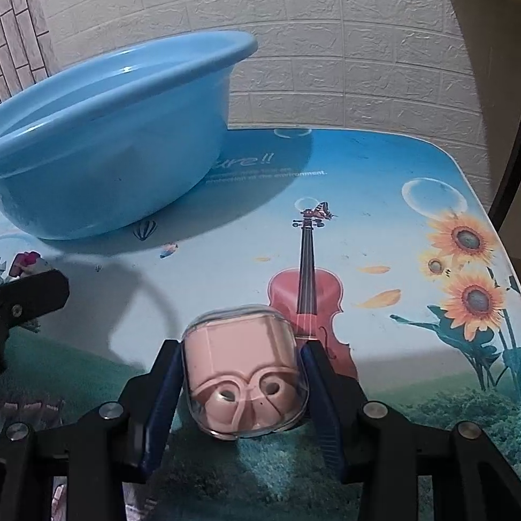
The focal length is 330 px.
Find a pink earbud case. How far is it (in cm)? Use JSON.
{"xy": [246, 377], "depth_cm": 9.8}
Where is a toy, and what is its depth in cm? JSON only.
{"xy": [27, 262], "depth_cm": 14.7}
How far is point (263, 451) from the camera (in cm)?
10.4
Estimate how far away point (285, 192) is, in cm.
21.1
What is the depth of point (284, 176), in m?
0.225
